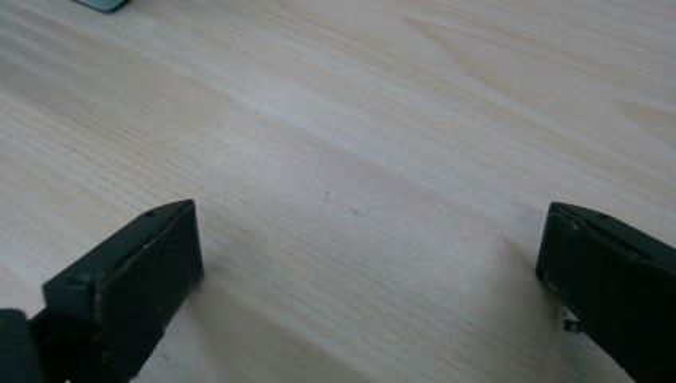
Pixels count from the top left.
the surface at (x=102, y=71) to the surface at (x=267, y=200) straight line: 112 millimeters
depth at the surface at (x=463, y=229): 129 millimeters
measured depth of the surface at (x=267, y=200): 135 millimeters
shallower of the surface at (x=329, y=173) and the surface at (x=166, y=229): the surface at (x=166, y=229)
